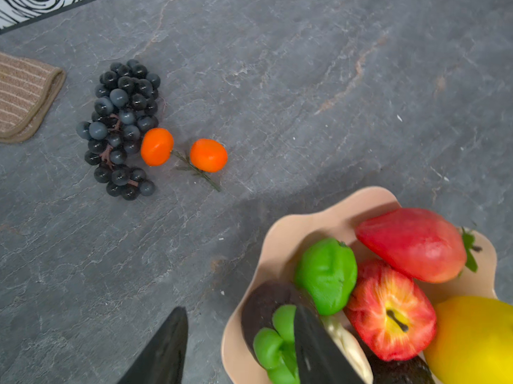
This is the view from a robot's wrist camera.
Prompt: To drag the red apple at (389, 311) away from the centre of the photo, which way should it be pulled, right or left?
Response: right

Prompt: With the camera looking straight north, which compass direction, west or east, leads from the yellow fruit at (490, 350) toward the red apple?
Response: west

